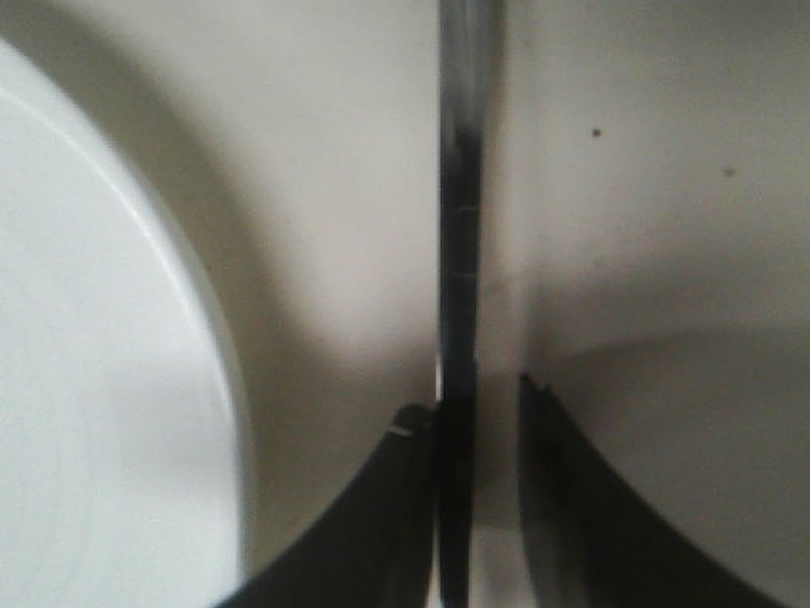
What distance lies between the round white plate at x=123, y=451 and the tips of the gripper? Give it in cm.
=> 6.8
